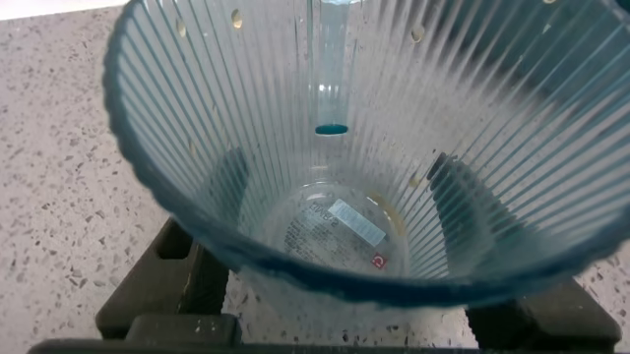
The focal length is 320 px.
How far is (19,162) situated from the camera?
0.171 m

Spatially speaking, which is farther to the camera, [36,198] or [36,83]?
[36,83]

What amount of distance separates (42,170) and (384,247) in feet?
0.596

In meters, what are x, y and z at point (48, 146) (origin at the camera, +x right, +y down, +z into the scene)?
(-0.146, -0.017, 0.176)

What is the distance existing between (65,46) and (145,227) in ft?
0.514

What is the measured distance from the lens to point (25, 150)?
174 mm

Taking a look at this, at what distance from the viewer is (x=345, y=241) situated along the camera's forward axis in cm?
14.3

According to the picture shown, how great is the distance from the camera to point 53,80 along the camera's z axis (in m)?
0.201

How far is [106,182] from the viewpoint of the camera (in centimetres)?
16.5

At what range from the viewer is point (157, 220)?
155 millimetres

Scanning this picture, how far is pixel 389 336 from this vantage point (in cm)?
13.2

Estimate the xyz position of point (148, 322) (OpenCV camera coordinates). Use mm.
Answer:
(-31, 28, 61)

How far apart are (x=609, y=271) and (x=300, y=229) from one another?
0.144 meters

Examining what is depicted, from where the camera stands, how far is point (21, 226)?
0.153 meters

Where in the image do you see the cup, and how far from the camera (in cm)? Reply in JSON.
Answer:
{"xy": [335, 231], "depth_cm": 14.6}

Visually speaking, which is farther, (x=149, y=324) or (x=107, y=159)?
(x=107, y=159)

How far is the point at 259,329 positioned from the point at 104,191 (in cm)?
10.6

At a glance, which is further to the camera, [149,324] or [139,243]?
[139,243]
